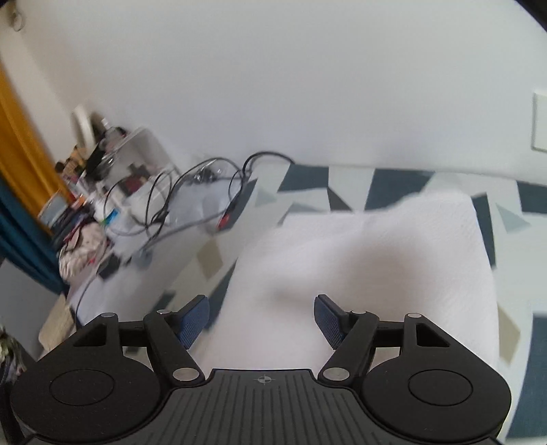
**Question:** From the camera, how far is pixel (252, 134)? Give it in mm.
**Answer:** 575 millimeters

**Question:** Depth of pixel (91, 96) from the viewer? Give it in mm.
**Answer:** 698 millimeters

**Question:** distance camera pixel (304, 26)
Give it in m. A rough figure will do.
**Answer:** 0.31 meters

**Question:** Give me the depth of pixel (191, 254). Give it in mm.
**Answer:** 447 millimeters

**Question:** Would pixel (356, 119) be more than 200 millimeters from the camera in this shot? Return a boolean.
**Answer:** true

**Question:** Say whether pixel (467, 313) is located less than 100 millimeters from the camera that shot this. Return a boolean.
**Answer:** false

